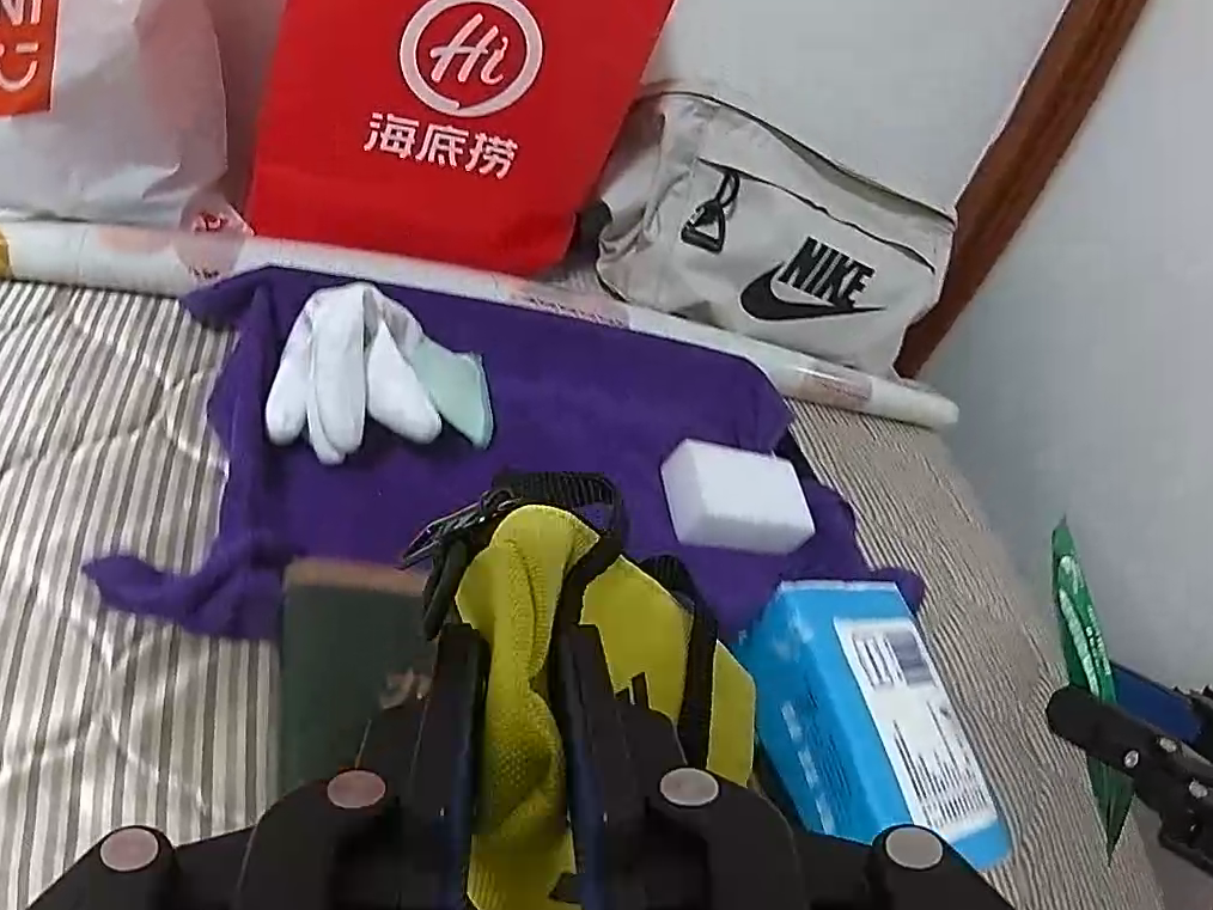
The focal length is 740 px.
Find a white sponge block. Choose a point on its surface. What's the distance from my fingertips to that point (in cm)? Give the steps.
Where the fingertips would meet: pixel (515, 651), depth ≈ 13.1 cm
White sponge block: pixel (736, 496), depth ≈ 38.0 cm
Ahead = object depth − fingertip depth = 38.0 − 13.1 = 24.9 cm
Right of the fingertips ≈ 11.7 cm
Down from the fingertips ≈ -1.5 cm
Total distance = √(ahead² + right² + down²) = √(24.9² + 11.7² + (-1.5)²) = 27.6 cm
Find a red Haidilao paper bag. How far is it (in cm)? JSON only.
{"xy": [467, 47], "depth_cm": 38.6}
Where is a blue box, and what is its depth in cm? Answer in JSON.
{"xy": [873, 718], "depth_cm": 27.1}
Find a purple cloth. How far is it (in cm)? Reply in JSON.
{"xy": [528, 405], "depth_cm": 42.3}
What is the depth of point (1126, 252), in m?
0.529
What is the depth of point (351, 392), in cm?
31.1
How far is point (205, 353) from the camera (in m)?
0.367
